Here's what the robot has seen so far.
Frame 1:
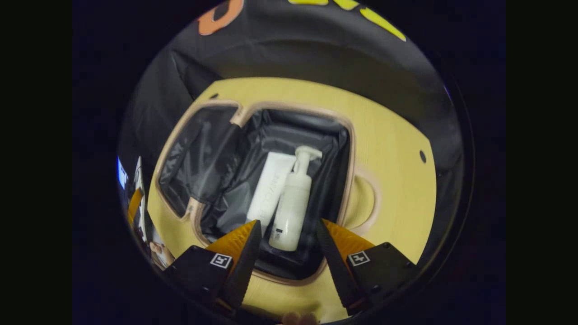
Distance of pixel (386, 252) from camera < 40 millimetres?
no
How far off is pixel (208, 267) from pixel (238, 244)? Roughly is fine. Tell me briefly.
Straight line: 41 millimetres.
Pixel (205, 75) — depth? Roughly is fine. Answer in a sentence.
The depth is 427 millimetres.
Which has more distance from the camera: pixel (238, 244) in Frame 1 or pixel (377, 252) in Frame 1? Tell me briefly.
Looks like pixel (238, 244) in Frame 1.
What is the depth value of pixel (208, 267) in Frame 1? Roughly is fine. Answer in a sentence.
It's 63 millimetres away.
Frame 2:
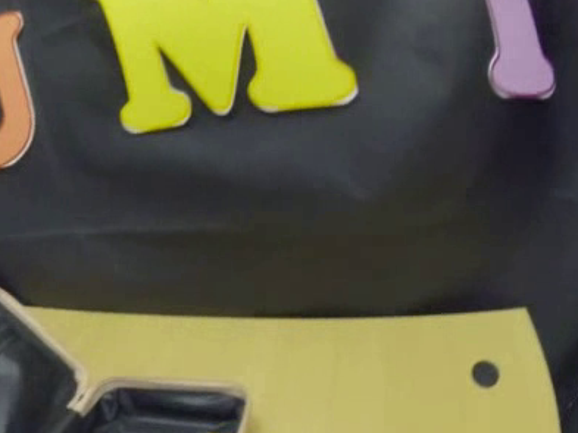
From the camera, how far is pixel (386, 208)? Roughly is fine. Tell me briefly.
Maybe 755 millimetres.
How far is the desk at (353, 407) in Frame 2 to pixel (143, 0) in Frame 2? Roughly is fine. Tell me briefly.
About 742 millimetres.
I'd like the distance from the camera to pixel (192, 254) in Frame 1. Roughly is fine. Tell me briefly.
Around 72 millimetres.
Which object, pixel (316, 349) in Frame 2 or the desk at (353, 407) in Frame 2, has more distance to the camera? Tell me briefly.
Pixel (316, 349) in Frame 2, by depth.
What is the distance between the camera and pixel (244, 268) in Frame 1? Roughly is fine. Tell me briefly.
Close to 79 millimetres.
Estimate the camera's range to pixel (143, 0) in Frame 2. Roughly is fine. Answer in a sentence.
That's 685 millimetres.
